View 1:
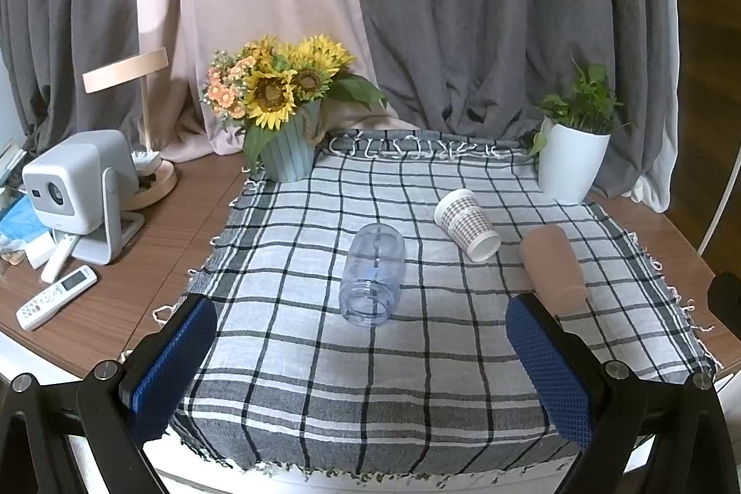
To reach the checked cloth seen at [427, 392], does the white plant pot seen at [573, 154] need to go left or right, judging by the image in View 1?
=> Left.
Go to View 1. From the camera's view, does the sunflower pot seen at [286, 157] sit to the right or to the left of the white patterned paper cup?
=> Left.
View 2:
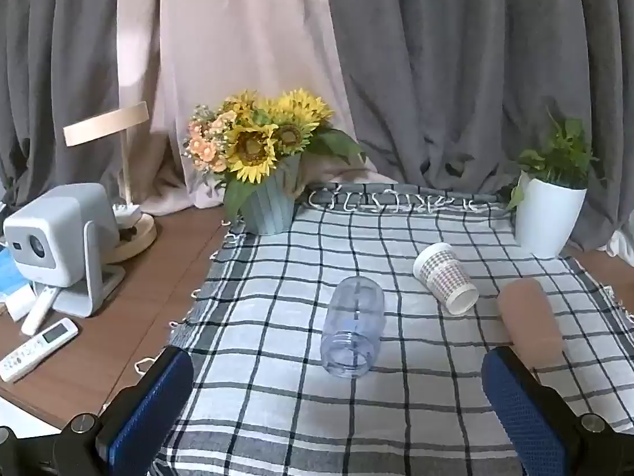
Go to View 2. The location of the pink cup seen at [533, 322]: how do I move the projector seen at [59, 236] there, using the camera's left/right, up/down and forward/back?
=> Right 64.3cm, down 11.1cm and forward 0.6cm.
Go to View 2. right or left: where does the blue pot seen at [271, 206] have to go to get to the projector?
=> Left.
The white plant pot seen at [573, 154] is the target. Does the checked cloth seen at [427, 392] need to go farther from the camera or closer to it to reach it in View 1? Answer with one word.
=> Farther.
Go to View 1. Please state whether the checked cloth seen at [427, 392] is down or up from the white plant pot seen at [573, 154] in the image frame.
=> Down.
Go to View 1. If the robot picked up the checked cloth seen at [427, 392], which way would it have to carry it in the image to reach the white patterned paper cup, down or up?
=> Up.
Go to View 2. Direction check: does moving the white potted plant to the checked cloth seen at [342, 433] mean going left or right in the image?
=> Left.
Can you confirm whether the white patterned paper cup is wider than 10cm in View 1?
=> No.
